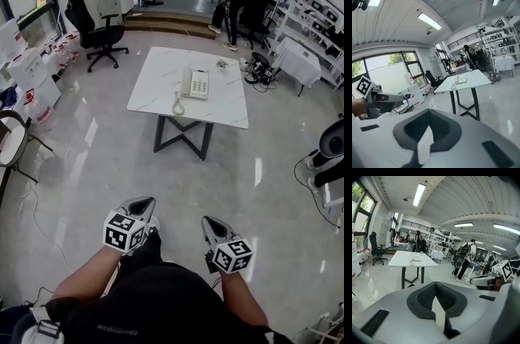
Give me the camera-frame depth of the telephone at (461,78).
0.77 meters

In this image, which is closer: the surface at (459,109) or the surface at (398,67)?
the surface at (459,109)

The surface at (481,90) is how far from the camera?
1.49 meters

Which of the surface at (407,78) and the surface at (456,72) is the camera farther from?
the surface at (456,72)

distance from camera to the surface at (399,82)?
2.18 meters

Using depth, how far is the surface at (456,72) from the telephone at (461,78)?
3.44 meters

